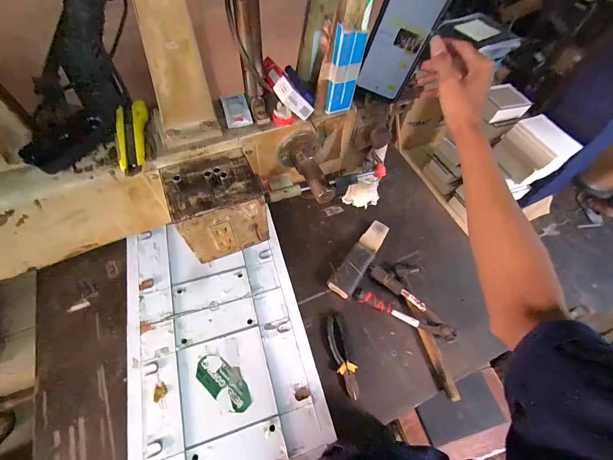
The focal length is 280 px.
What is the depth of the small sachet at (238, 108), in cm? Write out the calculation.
Edges: (232, 95), (241, 127)
Real span across the line of sight: about 5.1 cm
Span in the image = sqrt((241 - 232)^2 + (127 - 95)^2) = 33 px
Distance from the camera = focal length * real span / span in the image = 280 * 5.1 / 33 = 43.3 cm
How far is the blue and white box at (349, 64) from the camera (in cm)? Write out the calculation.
Edges: (341, 24), (328, 114)
Real span across the line of sight: about 12.8 cm
Span in the image = sqrt((341 - 328)^2 + (114 - 24)^2) = 91 px
Distance from the camera = focal length * real span / span in the image = 280 * 12.8 / 91 = 39.4 cm
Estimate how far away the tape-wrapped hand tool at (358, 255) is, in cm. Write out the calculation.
Edges: (383, 223), (336, 293)
Real span across the line of sight: about 19.8 cm
Span in the image = sqrt((383 - 336)^2 + (293 - 223)^2) = 84 px
Distance from the camera = focal length * real span / span in the image = 280 * 19.8 / 84 = 66.0 cm
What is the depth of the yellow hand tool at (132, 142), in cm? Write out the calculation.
Edges: (132, 101), (132, 175)
Real span across the line of sight: about 9.9 cm
Span in the image = 175 - 101 = 74 px
Distance from the camera = focal length * real span / span in the image = 280 * 9.9 / 74 = 37.5 cm
